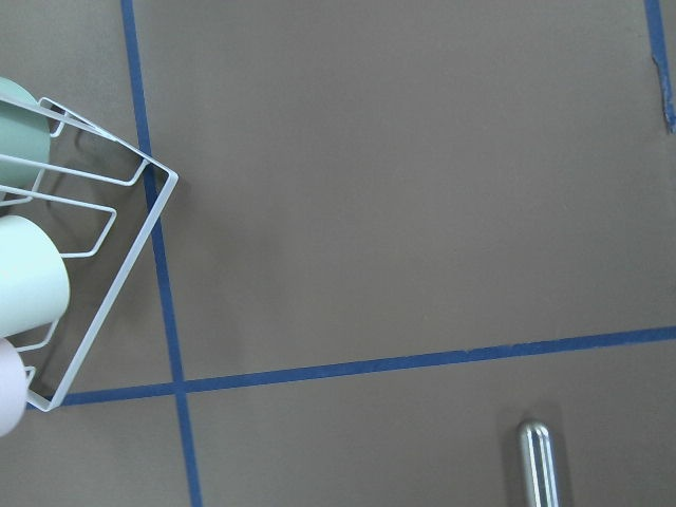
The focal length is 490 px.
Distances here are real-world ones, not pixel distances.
From pixel (346, 239), how far is pixel (537, 405)?
Answer: 193 millimetres.
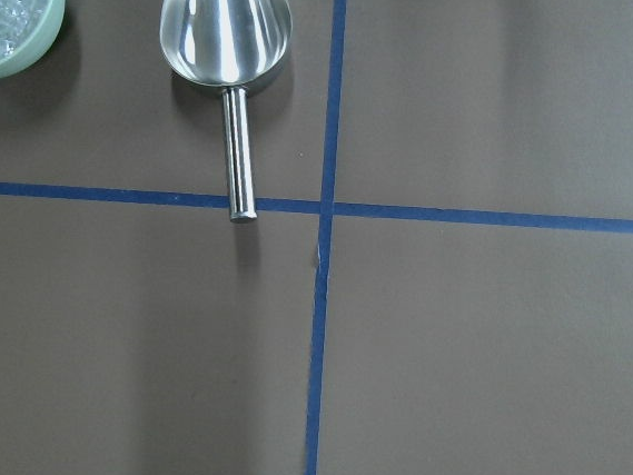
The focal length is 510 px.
From pixel (86, 439), how far is pixel (248, 366)?
Answer: 137 millimetres.
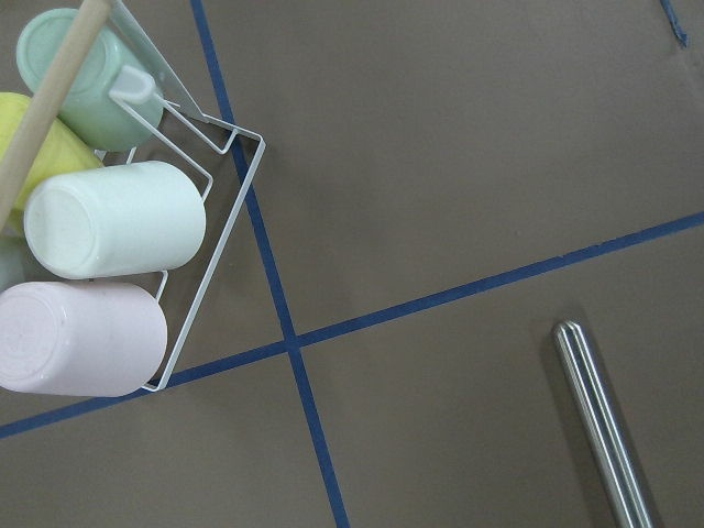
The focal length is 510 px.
From pixel (562, 319), how far is pixel (68, 350)?
Answer: 354 millimetres.
